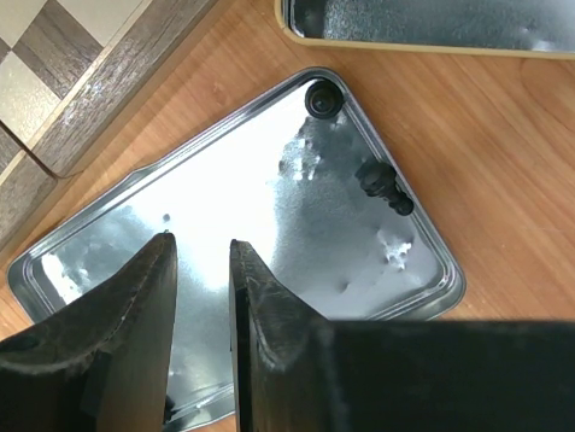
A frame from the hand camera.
Seen from the camera, the spot at [19, 65] lies at a depth of 20 cm.
Between the spot at [78, 251] and the spot at [330, 103], the one more in the foreground is the spot at [330, 103].
The spot at [381, 181] and the spot at [412, 211] are 2 cm apart.
The spot at [412, 211] appears at a camera distance of 23 cm.
The distance of the spot at [92, 212] from the spot at [19, 65] is about 8 cm.
The depth of the spot at [92, 212] is 24 cm.
The 3D distance between the spot at [11, 52] and the spot at [78, 251] comes to 10 cm.
